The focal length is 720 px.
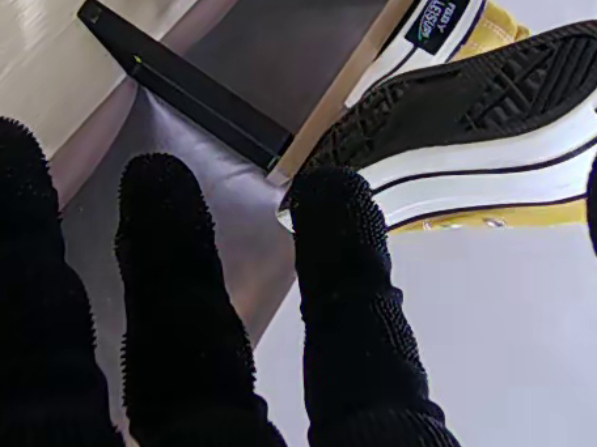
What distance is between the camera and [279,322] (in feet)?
1.926

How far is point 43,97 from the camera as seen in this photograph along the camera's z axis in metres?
0.461

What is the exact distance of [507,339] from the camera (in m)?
0.630

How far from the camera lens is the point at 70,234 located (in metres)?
0.540

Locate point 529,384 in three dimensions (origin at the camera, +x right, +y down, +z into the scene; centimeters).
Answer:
(17.7, 12.5, 61.9)

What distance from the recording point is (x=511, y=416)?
0.604 m

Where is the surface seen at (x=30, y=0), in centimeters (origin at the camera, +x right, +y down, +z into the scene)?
(-14.1, -11.7, 35.2)

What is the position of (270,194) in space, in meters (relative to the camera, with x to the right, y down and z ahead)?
(-0.026, -0.026, 0.620)

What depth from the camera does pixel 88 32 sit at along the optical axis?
1.523ft

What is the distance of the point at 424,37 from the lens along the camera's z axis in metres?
0.395

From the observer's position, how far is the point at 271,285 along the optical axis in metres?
0.597

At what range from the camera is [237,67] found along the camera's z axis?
2.140 ft
